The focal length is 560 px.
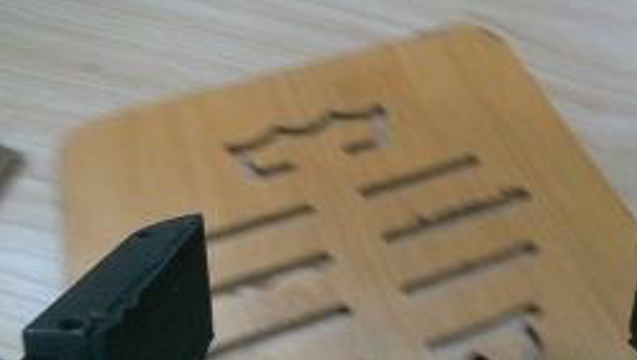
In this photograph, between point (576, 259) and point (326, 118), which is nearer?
point (576, 259)

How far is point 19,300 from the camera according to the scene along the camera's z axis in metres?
0.142

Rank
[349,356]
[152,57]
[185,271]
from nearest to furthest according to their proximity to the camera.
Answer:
[185,271]
[349,356]
[152,57]

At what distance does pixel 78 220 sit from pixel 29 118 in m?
0.044

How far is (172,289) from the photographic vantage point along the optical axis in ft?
0.268

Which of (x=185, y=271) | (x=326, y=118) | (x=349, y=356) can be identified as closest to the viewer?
(x=185, y=271)

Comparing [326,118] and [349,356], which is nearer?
[349,356]

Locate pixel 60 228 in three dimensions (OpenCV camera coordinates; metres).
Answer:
(-0.068, 0.013, 0.154)

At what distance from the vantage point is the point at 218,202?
0.504 ft

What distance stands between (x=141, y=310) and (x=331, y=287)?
6.9 centimetres

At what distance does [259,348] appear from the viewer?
0.129 m

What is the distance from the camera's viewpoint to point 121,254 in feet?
0.271

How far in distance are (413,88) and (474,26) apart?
0.037 meters

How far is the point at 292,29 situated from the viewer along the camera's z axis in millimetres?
194

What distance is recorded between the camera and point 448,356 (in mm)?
123

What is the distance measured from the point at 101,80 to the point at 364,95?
84mm

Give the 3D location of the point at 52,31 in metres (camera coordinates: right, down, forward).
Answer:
(-0.090, -0.050, 0.202)

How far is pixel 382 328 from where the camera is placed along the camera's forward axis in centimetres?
12.9

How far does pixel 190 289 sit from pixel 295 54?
0.378ft

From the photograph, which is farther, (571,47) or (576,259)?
(571,47)

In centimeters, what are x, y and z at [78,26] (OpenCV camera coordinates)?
(-8.2, -5.2, 20.3)

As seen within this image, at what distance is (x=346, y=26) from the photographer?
0.632 feet

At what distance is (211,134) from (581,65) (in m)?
0.119
